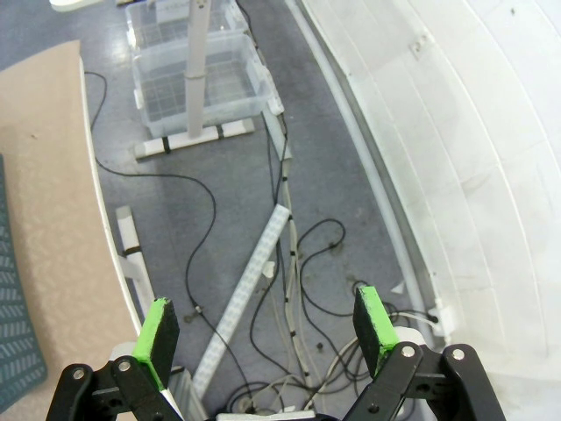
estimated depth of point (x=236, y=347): 1.106 metres
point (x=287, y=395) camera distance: 1.111 metres
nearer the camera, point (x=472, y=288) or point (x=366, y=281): Point (x=472, y=288)
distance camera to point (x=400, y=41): 1.027 metres
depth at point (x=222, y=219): 1.194 metres
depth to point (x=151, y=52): 1.128 metres
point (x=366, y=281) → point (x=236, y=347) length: 0.596 metres
